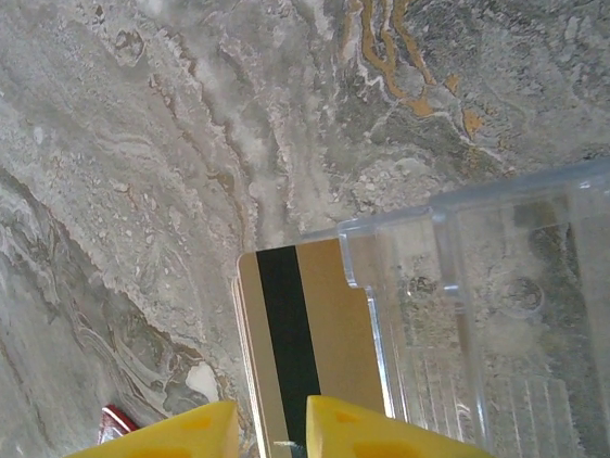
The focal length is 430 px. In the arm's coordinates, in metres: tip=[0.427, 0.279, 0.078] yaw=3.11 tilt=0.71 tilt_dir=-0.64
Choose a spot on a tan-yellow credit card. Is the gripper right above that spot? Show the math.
Tan-yellow credit card: at (304, 322)
Spot straight below the gripper: (369, 355)
Offset right in the picture ≈ -0.007 m
Offset up in the picture ≈ 0.016 m
Picture right, in the arm's axes = (cos(yaw), sin(yaw)) = (cos(3.11), sin(3.11)) = (-1.000, 0.032)
Picture up, in the arm's axes = (-sin(yaw), cos(yaw)) = (-0.032, -1.000)
Move = offset right * picture right + offset up * picture up = -0.007 * (-1.000, 0.032) + 0.016 * (-0.032, -1.000) = (0.006, -0.016) m
Target = tip + move = (0.427, 0.279) + (0.006, -0.016) = (0.433, 0.263) m
Length of the move = sqrt(0.006^2 + (-0.016)^2) = 0.017 m
Lined up (within 0.02 m)? 0.017 < 0.02, so yes
